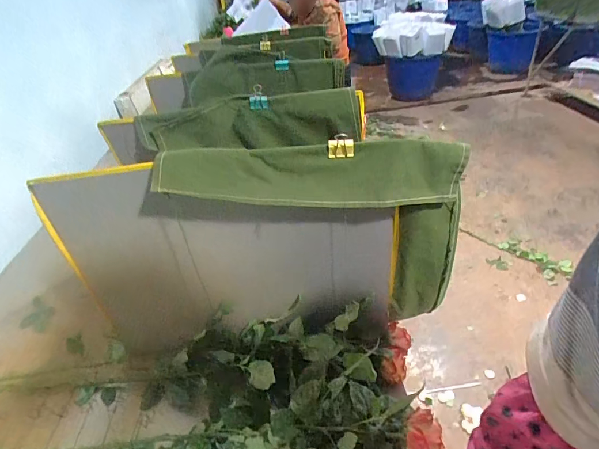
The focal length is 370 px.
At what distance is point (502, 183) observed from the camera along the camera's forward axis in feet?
7.061

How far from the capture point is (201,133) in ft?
2.234

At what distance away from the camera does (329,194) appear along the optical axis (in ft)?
1.622

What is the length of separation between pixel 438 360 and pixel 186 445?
1178 mm

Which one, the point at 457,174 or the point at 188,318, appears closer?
the point at 457,174

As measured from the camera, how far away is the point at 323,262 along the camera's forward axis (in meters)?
0.610

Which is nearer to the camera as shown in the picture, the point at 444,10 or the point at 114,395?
the point at 114,395

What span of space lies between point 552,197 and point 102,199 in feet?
7.387

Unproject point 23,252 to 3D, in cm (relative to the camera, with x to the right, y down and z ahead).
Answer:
(-70.9, 7.3, 96.1)

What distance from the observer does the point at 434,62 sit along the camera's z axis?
248.4 centimetres

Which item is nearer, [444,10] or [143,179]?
[143,179]

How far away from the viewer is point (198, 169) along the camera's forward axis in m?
0.475

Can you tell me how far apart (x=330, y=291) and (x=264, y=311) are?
0.401 ft

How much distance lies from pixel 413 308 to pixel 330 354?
0.185m

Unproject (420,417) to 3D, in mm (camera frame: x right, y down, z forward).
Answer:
(147, 236, 457)

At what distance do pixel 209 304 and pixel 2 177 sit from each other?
1082 millimetres

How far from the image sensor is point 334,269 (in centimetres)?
61.9

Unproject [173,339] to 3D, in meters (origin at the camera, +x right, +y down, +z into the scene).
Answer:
(-0.229, 0.210, 0.683)

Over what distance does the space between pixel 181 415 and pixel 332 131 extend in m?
0.560

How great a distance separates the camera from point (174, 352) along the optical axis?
677 millimetres

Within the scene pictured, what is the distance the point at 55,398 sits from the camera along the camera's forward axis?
26.28 inches

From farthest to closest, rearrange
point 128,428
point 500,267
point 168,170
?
point 500,267
point 128,428
point 168,170

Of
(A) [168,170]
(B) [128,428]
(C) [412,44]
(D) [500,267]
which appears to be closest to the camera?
(A) [168,170]
